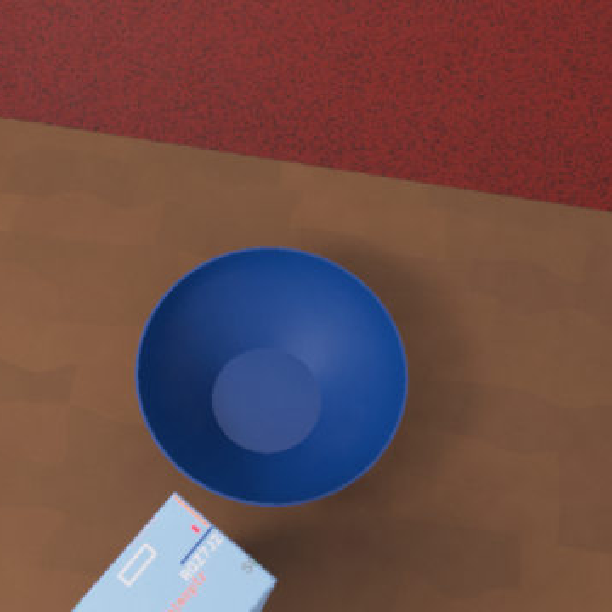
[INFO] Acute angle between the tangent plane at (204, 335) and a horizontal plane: 47 deg
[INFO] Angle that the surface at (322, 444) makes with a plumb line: 46 deg
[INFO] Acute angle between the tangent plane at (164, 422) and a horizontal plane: 59 deg
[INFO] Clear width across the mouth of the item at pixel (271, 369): 12.1 centimetres
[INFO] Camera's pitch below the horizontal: 67 deg
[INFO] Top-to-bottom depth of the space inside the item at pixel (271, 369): 4.7 centimetres
